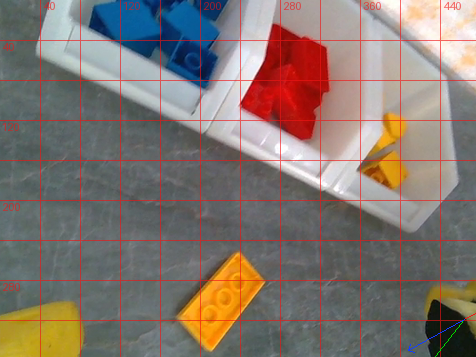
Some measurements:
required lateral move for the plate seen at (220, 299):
left
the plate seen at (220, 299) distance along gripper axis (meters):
0.12
